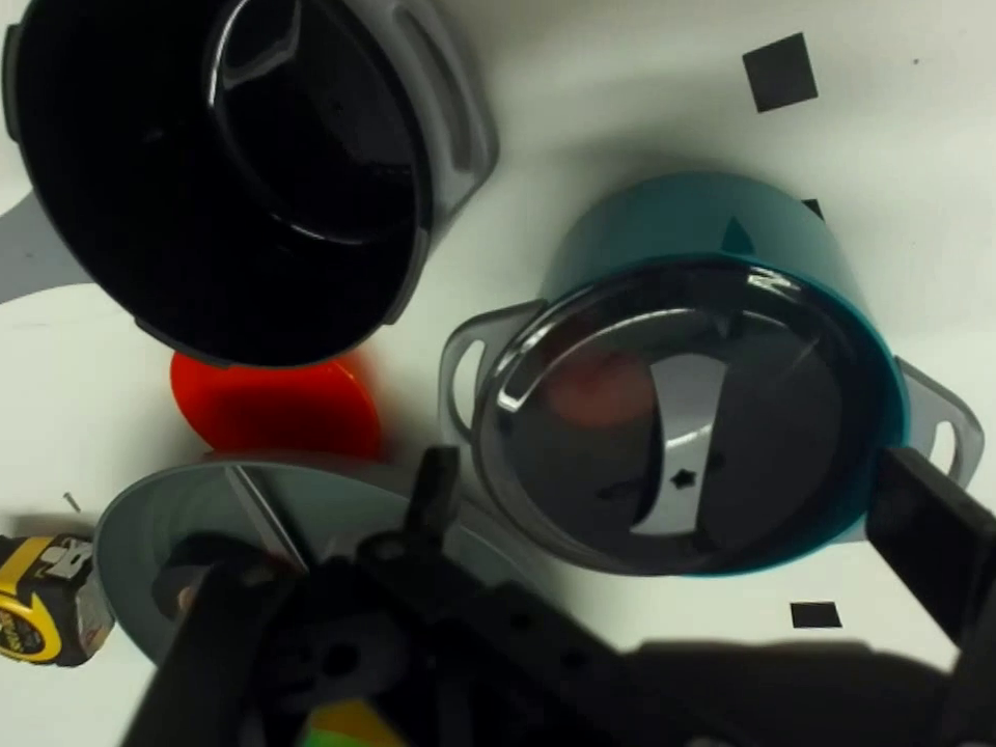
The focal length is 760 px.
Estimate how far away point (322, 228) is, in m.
0.274
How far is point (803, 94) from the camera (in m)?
0.237
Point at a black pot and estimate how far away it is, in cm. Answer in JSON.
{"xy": [117, 209], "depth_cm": 22.6}
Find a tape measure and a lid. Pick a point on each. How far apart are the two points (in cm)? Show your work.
Tape measure: at (34, 602), depth ≈ 39.2 cm
Lid: at (588, 488), depth ≈ 22.6 cm
Gap across the image ≈ 28.1 cm
Depth gap = 39.2 - 22.6 = 16.6 cm
Total distance = √(gap across the image² + depth gap²) = √(28.1² + 16.6²) = 32.6 cm
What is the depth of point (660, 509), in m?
0.217
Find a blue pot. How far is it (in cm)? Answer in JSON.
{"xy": [708, 222], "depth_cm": 20.6}
